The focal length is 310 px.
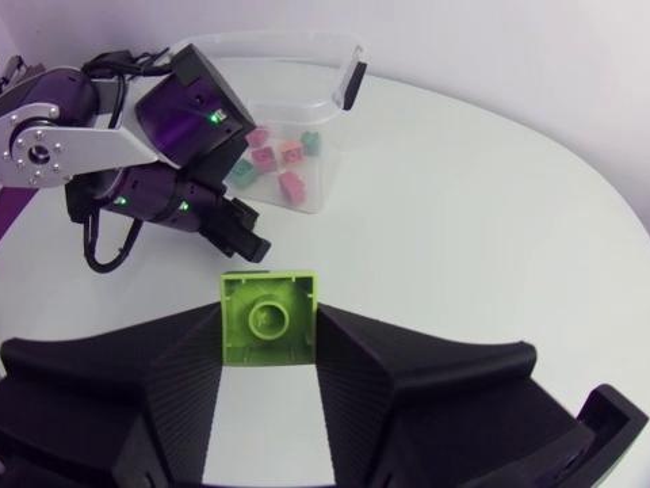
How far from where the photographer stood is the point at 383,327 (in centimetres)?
7.2

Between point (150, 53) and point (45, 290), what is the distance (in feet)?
2.820

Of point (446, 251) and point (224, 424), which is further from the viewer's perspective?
point (446, 251)

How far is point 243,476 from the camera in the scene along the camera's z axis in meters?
0.231

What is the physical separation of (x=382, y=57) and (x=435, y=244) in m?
0.421

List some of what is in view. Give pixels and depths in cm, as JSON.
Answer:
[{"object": "lime brick", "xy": [268, 301], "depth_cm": 9.8}]

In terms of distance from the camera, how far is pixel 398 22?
462mm

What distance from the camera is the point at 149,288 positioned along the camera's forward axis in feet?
1.120

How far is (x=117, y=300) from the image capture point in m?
0.331

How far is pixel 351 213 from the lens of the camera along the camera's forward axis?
39.1cm

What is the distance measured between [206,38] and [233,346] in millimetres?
446

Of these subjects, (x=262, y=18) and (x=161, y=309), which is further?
(x=262, y=18)

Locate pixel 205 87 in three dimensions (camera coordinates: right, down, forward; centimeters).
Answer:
(-6.5, -8.9, 14.8)

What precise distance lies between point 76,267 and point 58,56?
5.355ft

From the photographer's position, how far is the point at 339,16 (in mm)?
501

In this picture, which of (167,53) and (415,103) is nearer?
(167,53)

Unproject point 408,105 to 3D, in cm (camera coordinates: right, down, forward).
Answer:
(16.2, -25.1, 51.7)

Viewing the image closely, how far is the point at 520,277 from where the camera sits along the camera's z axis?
33.2cm
